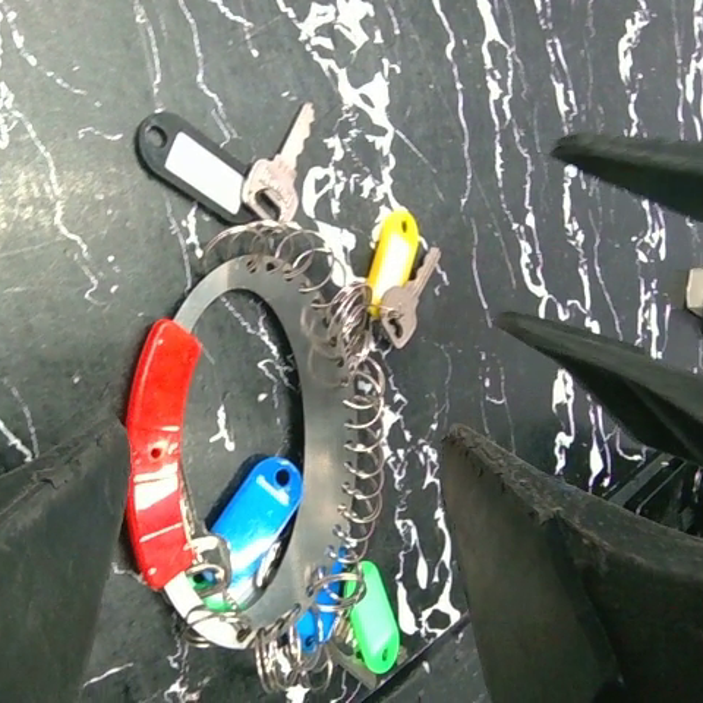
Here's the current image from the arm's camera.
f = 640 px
[request] After rotating the frame by 180°, which direction from the blue key located at [258, 513], right or left, would you look to find the green key located at [374, 623]?
[reply] left
[request] If the picture were mirrored top-to-bottom, would the green key located at [374, 623] then sit nearer the top edge than the blue key located at [258, 513]?
[reply] yes
[request] If a loop walks image rows from top to bottom, which of the green key located at [374, 623] or the blue key located at [258, 513] does it hit first?
[reply] the blue key
[request] Going straight to the green key located at [374, 623] from the blue key located at [258, 513], does the wrist move toward the image's right or left side?
[reply] right
